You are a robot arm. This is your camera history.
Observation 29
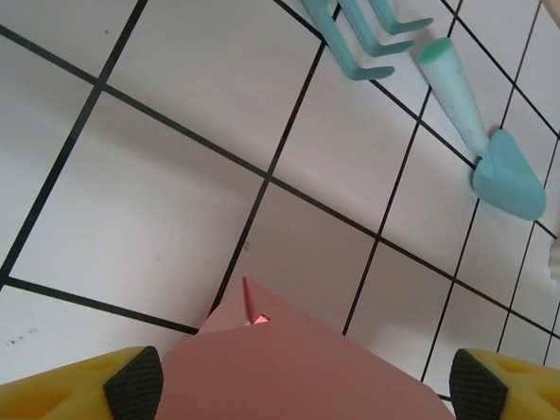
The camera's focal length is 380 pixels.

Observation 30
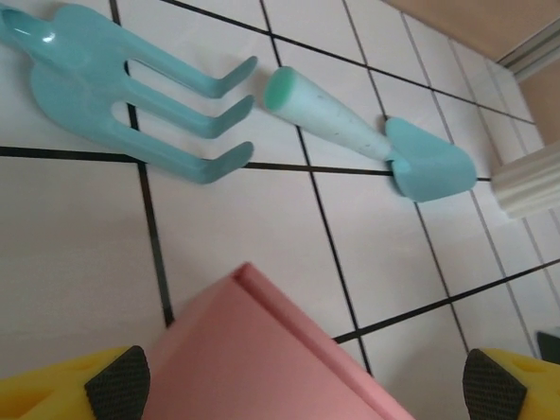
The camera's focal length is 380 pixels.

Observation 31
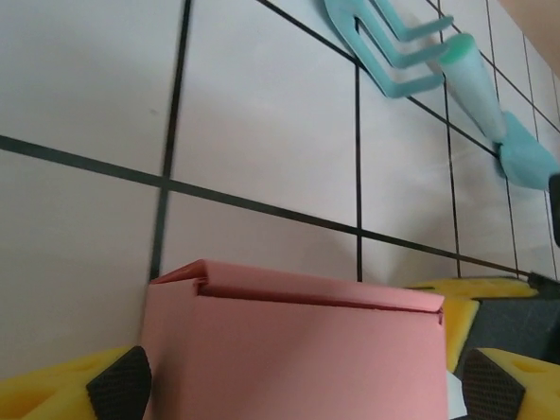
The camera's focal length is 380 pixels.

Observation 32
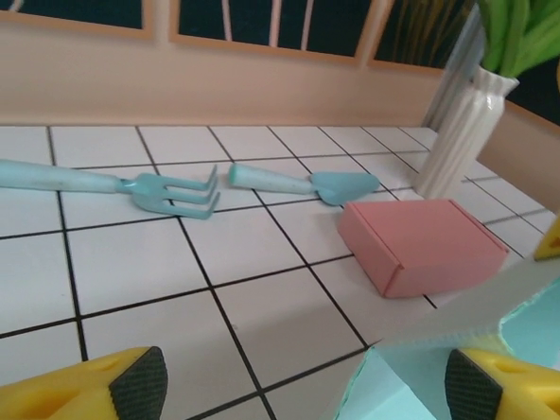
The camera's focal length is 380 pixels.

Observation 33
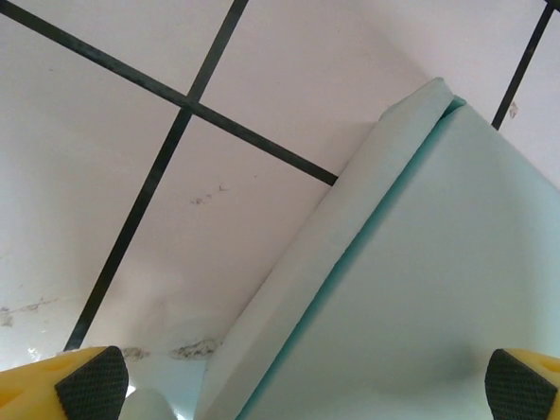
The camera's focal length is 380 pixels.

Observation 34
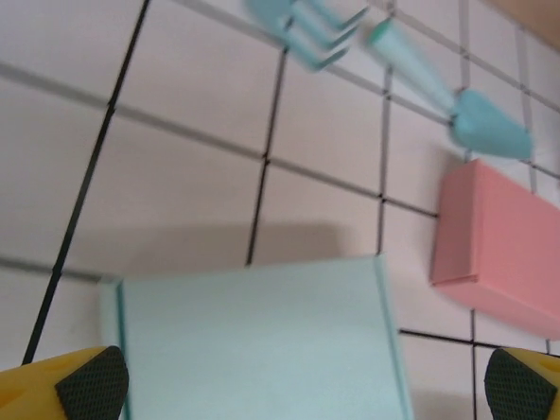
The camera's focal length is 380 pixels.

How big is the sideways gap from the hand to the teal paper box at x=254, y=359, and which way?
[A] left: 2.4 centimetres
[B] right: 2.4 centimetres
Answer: A
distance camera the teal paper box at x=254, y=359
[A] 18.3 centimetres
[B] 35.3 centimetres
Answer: A
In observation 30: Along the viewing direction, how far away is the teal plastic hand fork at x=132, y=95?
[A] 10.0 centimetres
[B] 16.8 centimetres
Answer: B
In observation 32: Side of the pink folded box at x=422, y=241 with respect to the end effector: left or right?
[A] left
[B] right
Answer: B
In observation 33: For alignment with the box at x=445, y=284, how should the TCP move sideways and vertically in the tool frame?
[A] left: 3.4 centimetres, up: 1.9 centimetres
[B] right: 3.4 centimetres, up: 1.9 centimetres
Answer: B
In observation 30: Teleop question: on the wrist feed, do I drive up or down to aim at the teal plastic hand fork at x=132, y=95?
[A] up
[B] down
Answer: A
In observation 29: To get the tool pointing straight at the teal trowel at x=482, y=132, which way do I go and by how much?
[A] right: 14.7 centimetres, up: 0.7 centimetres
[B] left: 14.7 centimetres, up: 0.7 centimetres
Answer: A
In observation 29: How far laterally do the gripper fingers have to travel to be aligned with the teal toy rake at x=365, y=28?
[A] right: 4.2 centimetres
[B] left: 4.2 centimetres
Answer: A
